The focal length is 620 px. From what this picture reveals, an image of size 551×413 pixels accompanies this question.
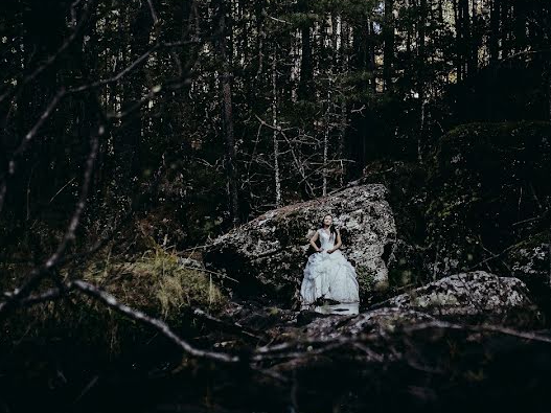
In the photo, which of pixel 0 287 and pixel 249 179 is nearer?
pixel 0 287

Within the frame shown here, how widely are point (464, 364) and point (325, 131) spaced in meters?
11.5

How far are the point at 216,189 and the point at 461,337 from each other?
10.9 metres

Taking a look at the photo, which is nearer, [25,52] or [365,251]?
[25,52]

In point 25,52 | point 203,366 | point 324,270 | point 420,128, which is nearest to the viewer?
point 25,52

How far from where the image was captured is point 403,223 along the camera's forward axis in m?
10.6

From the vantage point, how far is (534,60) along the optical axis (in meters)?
17.3

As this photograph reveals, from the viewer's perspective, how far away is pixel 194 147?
653 inches

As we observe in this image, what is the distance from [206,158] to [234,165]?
262 cm

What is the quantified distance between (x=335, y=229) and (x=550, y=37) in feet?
26.8

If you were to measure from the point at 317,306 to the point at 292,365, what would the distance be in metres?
4.37

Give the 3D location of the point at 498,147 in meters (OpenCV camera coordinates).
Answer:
(3.58, -0.95, 9.66)

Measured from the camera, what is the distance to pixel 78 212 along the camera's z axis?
7.59ft

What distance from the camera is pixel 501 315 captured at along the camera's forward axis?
6.09 m

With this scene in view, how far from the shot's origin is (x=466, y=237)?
9.51m

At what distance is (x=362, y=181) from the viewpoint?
13.7m

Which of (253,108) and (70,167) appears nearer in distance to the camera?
(70,167)

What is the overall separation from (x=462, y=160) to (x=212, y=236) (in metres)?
6.31

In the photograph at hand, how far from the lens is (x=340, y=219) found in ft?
34.2

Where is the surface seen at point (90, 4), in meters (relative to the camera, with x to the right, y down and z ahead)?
(-0.67, -0.74, 2.41)

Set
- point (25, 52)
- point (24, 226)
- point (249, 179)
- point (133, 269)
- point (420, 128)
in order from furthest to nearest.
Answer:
point (420, 128) → point (249, 179) → point (133, 269) → point (25, 52) → point (24, 226)

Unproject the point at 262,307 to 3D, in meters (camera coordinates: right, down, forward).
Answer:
(-0.18, 1.54, 9.42)

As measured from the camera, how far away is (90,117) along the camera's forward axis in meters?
6.95
